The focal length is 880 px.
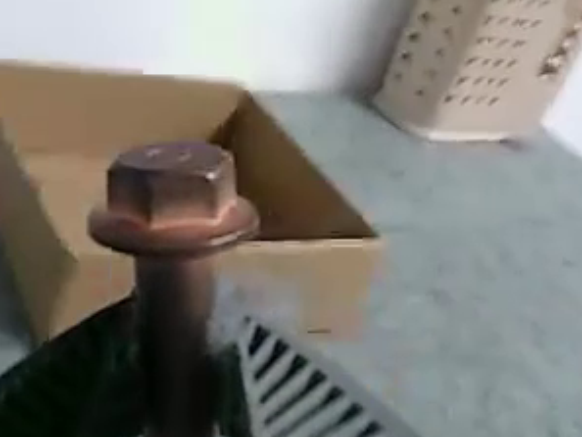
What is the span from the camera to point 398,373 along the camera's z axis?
401 millimetres

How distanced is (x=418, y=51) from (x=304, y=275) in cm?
33.5

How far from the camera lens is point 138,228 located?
0.347 ft

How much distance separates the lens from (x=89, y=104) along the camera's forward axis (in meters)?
0.451

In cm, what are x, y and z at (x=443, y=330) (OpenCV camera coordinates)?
(7.4, 5.5, 44.5)

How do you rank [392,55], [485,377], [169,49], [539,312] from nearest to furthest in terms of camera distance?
1. [485,377]
2. [539,312]
3. [169,49]
4. [392,55]

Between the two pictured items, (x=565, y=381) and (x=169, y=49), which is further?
(x=169, y=49)

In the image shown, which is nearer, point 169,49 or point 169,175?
point 169,175

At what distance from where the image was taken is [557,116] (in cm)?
85.2

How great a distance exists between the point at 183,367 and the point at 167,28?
1.550ft

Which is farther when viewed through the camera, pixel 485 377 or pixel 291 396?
pixel 485 377

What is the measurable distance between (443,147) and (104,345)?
1.866ft

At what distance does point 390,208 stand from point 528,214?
0.113m

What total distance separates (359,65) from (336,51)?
3.1 centimetres

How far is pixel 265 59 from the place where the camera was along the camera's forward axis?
624 mm

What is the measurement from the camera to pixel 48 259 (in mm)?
326

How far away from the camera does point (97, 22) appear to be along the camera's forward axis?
1.729ft

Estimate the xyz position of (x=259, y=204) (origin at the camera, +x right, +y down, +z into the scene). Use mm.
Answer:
(-17, -7, 479)

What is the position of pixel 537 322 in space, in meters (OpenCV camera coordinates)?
(0.129, 0.054, 0.484)

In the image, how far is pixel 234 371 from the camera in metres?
0.109

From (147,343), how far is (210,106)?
38.4 cm

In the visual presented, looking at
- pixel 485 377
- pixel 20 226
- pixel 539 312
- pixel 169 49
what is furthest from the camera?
pixel 169 49

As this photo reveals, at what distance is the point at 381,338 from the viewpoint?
42.1 cm
